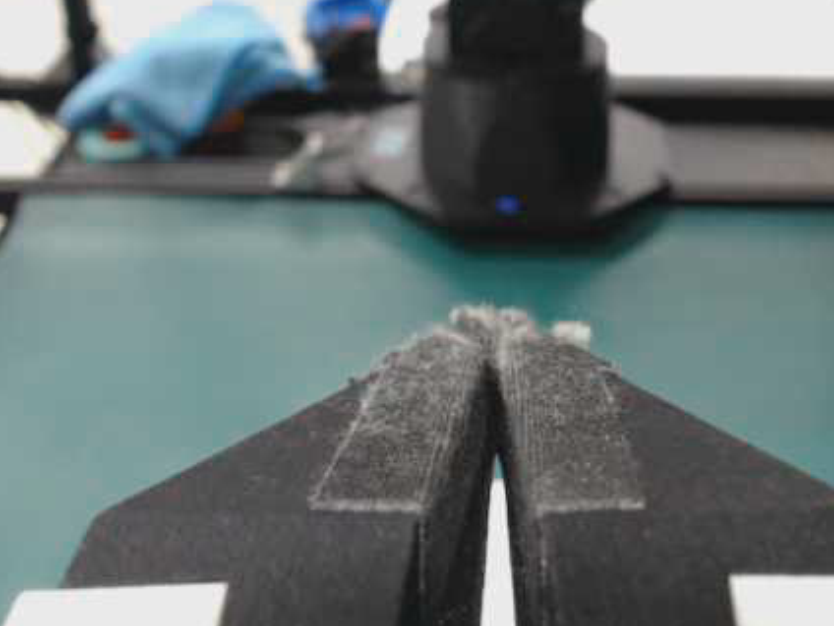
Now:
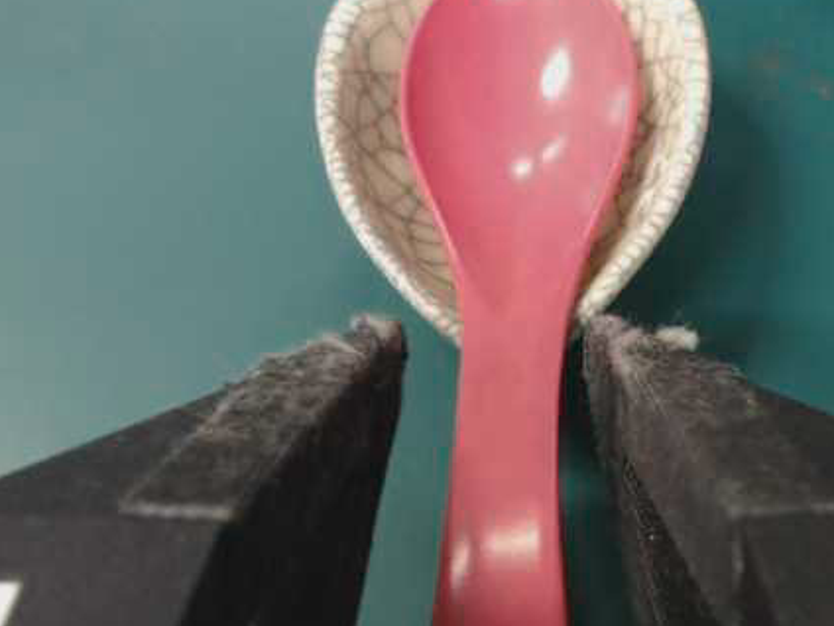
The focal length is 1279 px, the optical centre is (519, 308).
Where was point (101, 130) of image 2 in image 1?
out of view
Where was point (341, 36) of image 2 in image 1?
out of view
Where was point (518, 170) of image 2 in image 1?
out of view
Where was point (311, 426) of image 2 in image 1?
on the gripper
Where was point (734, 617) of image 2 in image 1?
on the gripper
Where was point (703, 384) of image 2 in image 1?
on the gripper
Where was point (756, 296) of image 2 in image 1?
out of view
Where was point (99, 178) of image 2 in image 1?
out of view
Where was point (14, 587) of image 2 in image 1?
on the gripper
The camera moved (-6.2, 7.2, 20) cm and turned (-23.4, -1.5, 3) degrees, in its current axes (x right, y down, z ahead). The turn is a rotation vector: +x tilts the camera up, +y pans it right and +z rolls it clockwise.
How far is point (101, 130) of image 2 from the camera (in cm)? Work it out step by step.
Match in image 1: out of view, so can't triangulate
Estimated depth ≈ 22.5 cm
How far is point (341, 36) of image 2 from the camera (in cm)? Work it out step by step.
Match in image 1: out of view, so can't triangulate
Estimated depth ≈ 20.1 cm
